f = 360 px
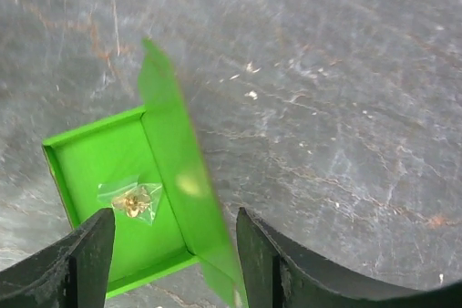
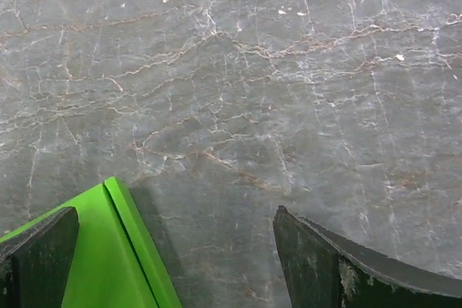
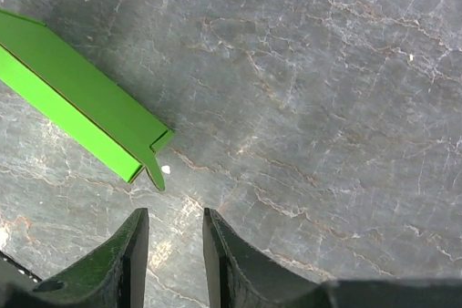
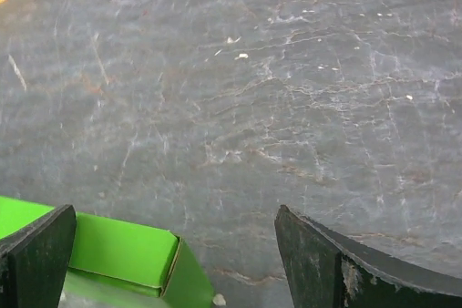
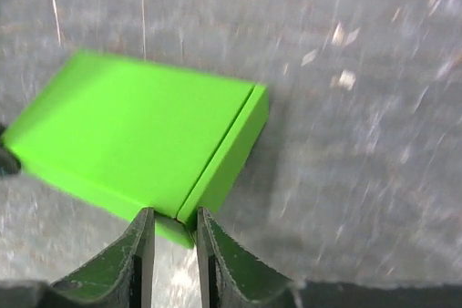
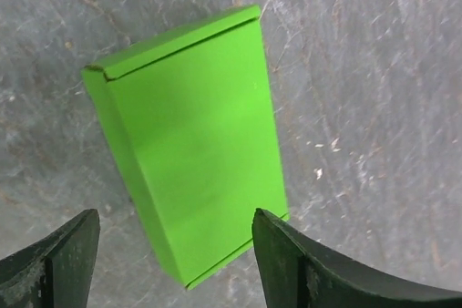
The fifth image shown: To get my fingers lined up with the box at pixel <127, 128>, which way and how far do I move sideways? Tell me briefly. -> I'd say 2.3 centimeters left.
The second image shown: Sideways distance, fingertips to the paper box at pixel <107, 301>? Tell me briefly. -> 2.6 centimeters left, roughly.
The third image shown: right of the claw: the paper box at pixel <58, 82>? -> No
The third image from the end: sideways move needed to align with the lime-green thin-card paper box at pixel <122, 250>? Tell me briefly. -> Best guess: 2.0 centimeters left.
